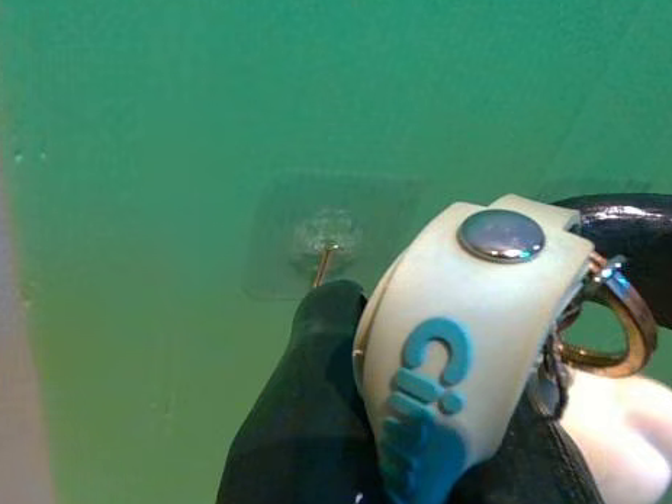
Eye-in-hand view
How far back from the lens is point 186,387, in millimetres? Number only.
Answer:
252
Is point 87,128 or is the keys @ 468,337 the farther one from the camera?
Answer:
point 87,128
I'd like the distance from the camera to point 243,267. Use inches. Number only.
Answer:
8.4
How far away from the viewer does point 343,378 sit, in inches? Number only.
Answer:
2.7
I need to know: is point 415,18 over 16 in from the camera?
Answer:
nope
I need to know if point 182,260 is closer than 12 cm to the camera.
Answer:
nope
